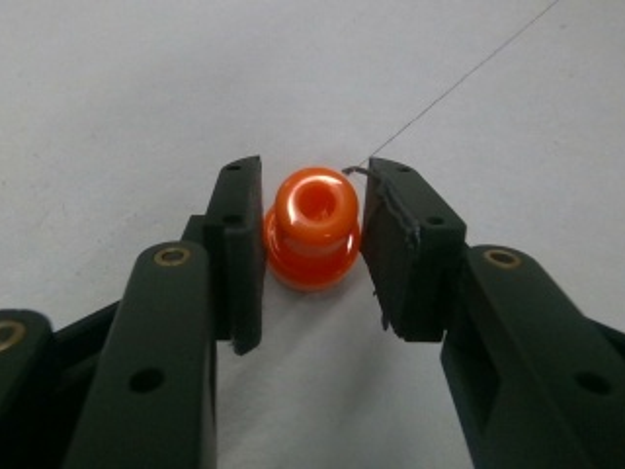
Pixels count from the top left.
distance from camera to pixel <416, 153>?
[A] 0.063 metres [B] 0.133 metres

B

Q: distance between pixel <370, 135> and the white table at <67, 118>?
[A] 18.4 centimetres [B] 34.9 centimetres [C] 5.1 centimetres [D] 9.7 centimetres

D

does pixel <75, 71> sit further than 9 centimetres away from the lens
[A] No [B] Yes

B

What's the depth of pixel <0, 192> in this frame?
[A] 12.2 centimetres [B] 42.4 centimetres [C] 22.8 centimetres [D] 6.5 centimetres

A

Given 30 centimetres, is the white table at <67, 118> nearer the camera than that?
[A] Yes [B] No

A

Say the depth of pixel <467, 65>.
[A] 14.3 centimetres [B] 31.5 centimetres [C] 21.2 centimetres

A

